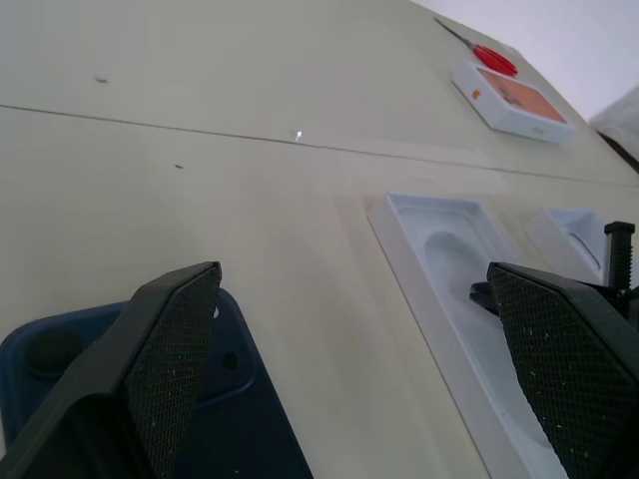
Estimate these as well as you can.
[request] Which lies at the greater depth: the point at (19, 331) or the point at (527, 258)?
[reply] The point at (527, 258).
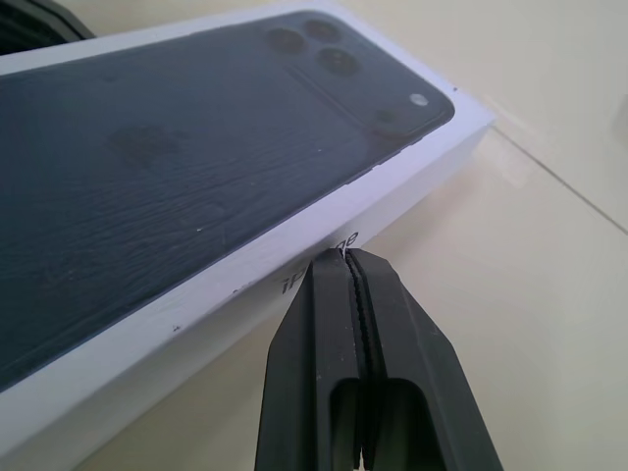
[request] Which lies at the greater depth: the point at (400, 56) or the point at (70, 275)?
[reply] The point at (400, 56).
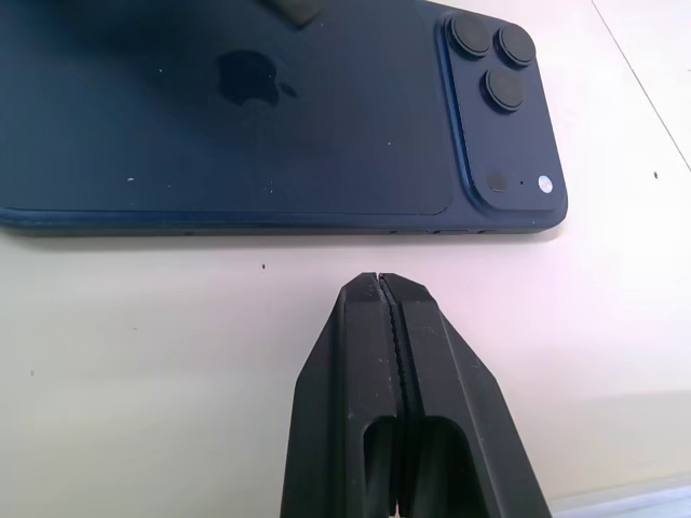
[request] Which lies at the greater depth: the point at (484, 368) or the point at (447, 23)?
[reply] The point at (447, 23).
